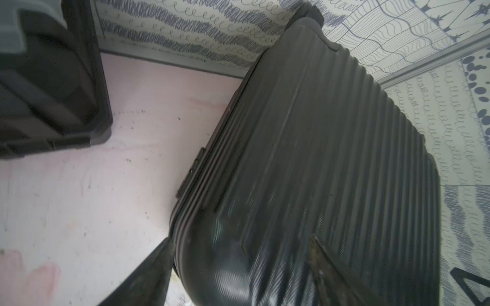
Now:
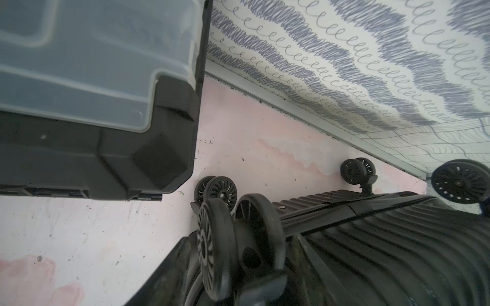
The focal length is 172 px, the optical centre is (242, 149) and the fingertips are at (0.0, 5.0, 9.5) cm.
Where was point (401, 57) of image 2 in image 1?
out of view
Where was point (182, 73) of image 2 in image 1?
[41, 8]
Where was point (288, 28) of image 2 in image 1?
out of view
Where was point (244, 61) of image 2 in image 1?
[149, 32]
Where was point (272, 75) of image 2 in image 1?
[180, 39]
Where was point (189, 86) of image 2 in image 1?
[52, 19]
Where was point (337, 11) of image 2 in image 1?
out of view
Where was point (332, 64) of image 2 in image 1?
[217, 10]
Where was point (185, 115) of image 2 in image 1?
[59, 42]
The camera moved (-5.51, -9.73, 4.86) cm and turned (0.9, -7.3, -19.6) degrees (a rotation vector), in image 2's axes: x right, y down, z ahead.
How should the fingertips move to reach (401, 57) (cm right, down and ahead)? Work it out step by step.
Same point in image 1: out of view, so can't triangulate
Depth by eye ≈ 20.5 cm
Right of the camera ≈ 19.0 cm
Down from the camera ≈ -10.3 cm
Offset = (right, down, depth) − fingertips = (19.0, -10.3, 20.5) − (0.0, 5.0, 9.5) = (19.0, -15.3, 11.0) cm
Would the fingertips close on that exact spot? no
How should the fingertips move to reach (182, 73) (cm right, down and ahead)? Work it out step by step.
Same point in image 1: (41, 8)
Lens distortion: small
With the camera's turn undone = (41, 8) rotated by (-0.9, 7.3, 19.6) degrees = (137, -21)
Parallax in y = -21 − 73 = -94 px
Pixels from centre = -21 − 149 = -170 px
Depth = (focal length × move down − pixels from centre × move ahead) / parallax = (172 × (-9.73) − (-170) × 4.86) / (-94) = (-1673.56 − (-826.2)) / (-94) = -847.36 / (-94) = 9.0 cm
Right of the camera ≈ -3.2 cm
Down from the camera ≈ -3.8 cm
Offset = (right, down, depth) − fingertips = (-3.2, -3.8, 9.0) − (0.0, 5.0, 9.5) = (-3.2, -8.8, -0.5) cm
Would the fingertips close on that exact spot? no
